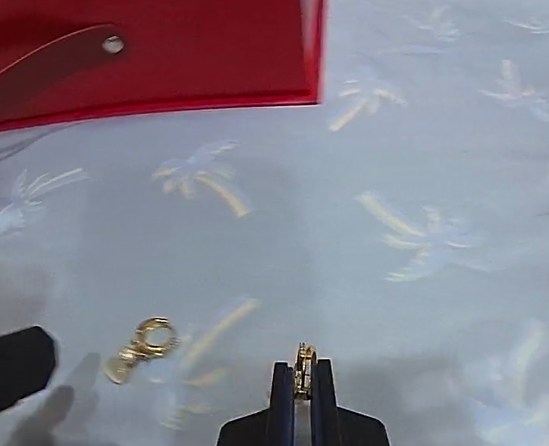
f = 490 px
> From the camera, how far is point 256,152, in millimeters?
225
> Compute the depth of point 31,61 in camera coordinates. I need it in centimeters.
21.4
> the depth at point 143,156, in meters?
0.234
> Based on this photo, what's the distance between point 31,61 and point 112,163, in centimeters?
6.9
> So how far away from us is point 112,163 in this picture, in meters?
0.234
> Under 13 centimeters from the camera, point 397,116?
no
